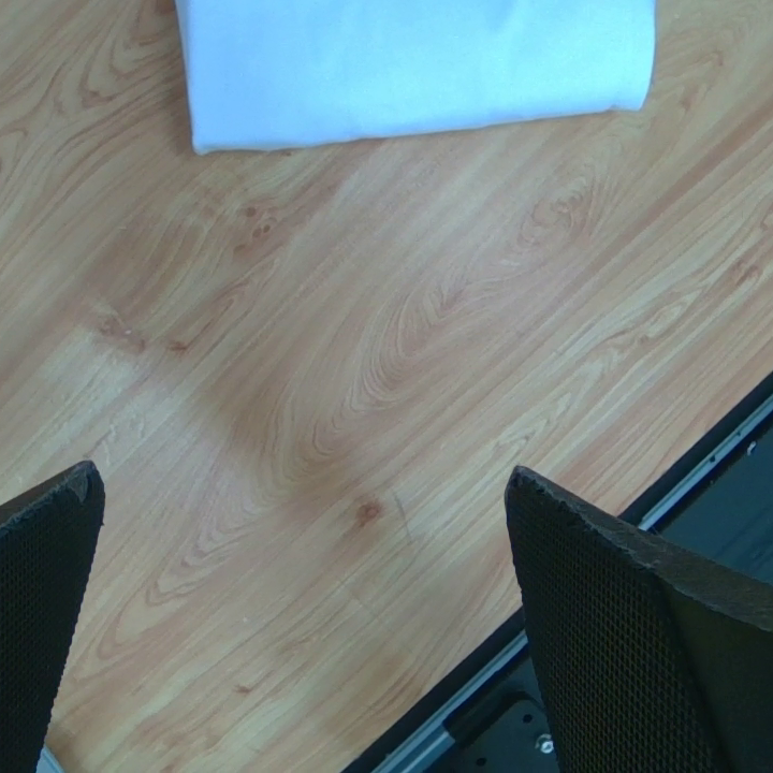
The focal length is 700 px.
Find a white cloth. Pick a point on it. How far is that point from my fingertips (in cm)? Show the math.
Where the fingertips would meet: pixel (301, 482), depth ~ 14.9 cm
White cloth: pixel (311, 71), depth ~ 33.2 cm
Forward = object depth - fingertip depth = 33.2 - 14.9 = 18.3 cm
Right of the fingertips ~ 0.4 cm
Down from the fingertips ~ -17.3 cm
Straight-line distance = sqrt(forward**2 + right**2 + down**2) = sqrt(18.3**2 + 0.4**2 + (-17.3)**2) = 25.2 cm
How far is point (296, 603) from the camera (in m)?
0.41
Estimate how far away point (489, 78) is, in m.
0.34
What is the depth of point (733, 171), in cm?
38.4
